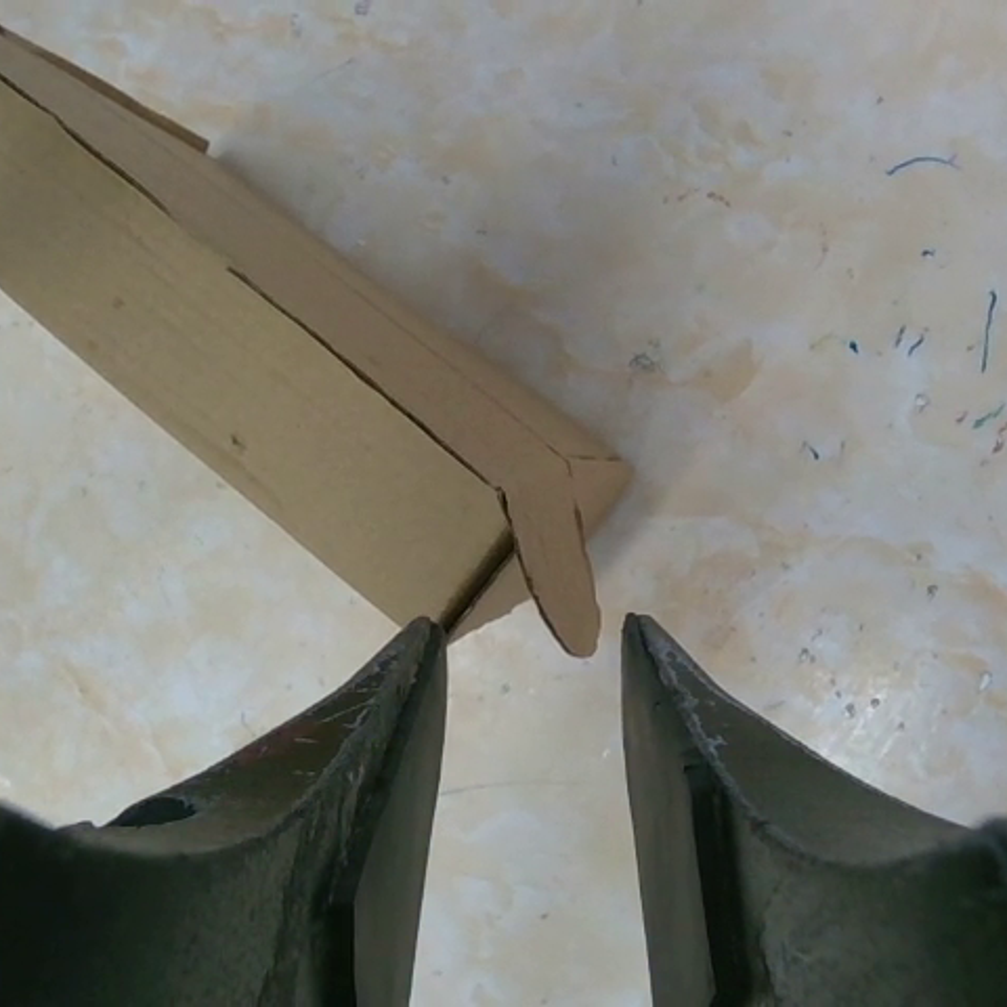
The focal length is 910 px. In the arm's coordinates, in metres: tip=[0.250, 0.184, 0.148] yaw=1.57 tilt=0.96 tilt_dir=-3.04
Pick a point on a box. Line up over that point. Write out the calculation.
Box: at (435, 481)
Spot straight below the gripper: (546, 630)
Error right in the picture ≈ -0.028 m
Error up in the picture ≈ 0.031 m
Picture right, in the arm's axes = (cos(yaw), sin(yaw)) = (cos(1.57), sin(1.57)) = (0.001, 1.000)
Picture up, in the arm's axes = (-sin(yaw), cos(yaw)) = (-1.000, 0.001)
Move = error right × picture right + error up × picture up = -0.028 × (0.001, 1.000) + 0.031 × (-1.000, 0.001) = (-0.031, -0.028) m
Target = tip + move = (0.250, 0.184) + (-0.031, -0.028) = (0.219, 0.156) m
Distance to move = √((-0.031)² + (-0.028)²) = 0.042 m
Lined up already (within 0.02 m)? 0.042 ≥ 0.02, so no
